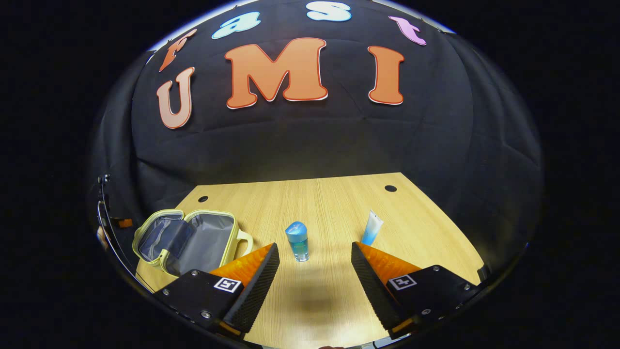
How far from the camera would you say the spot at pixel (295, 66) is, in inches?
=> 16.0 in
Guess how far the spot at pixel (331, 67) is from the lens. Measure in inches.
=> 16.5 in
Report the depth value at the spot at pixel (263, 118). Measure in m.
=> 0.528 m
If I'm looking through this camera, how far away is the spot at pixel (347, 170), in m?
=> 0.704 m
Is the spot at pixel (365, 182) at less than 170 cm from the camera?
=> Yes
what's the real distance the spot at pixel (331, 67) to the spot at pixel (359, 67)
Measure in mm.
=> 109 mm
